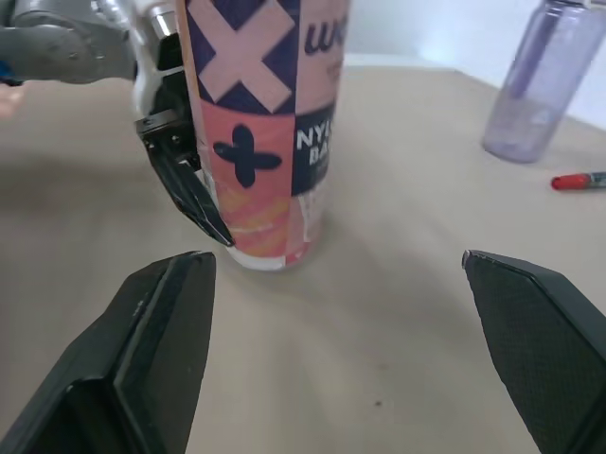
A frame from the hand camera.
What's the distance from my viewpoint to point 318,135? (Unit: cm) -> It's 16 cm away.
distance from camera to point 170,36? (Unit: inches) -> 7 in.
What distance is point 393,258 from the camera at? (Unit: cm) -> Close to 24 cm.
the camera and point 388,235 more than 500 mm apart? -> no
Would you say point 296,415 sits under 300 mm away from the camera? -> yes
